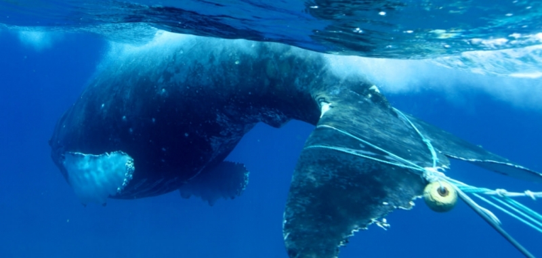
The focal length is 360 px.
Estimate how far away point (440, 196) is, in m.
3.047
